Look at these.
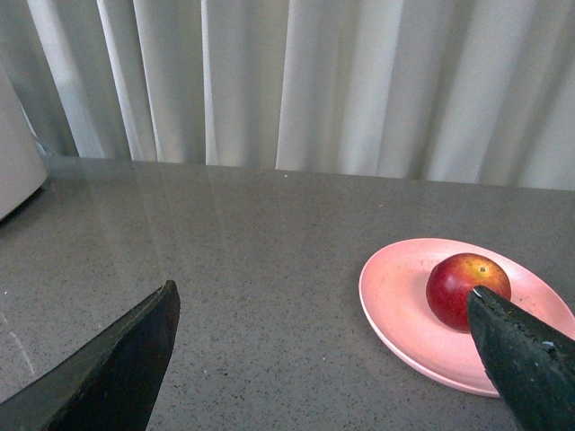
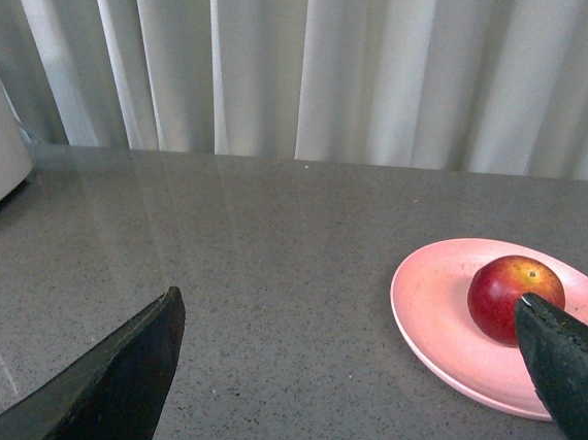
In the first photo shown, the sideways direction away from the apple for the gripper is left.
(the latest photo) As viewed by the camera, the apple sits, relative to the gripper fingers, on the right.
